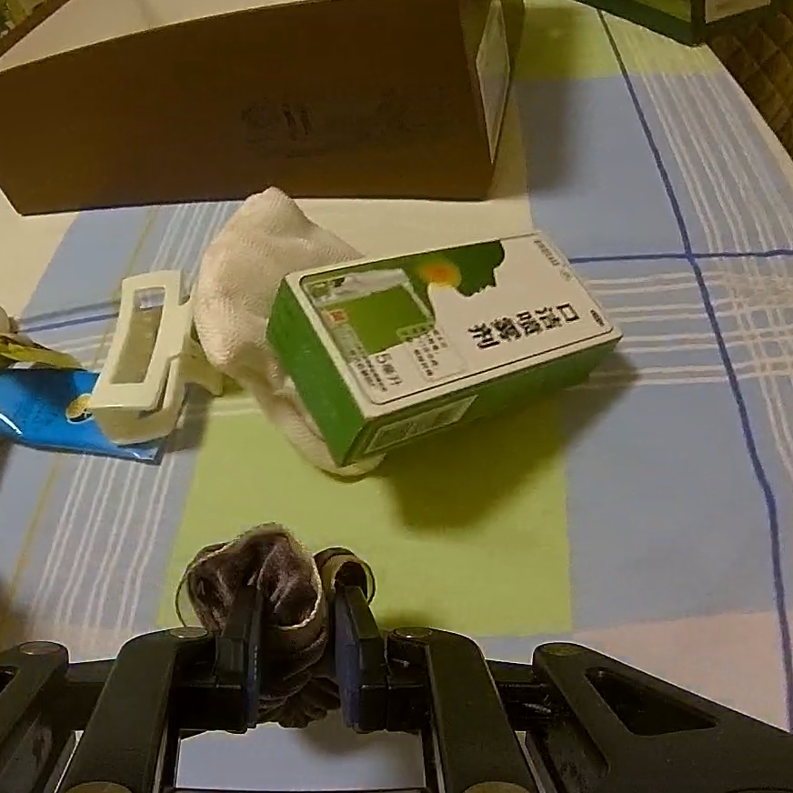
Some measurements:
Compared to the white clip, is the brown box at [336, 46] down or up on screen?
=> Up.
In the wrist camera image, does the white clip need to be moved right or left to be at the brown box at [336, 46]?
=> Right.
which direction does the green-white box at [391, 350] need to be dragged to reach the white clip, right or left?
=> Left.
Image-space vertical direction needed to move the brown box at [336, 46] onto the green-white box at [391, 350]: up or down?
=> Down.
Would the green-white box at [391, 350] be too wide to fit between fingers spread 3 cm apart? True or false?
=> True.
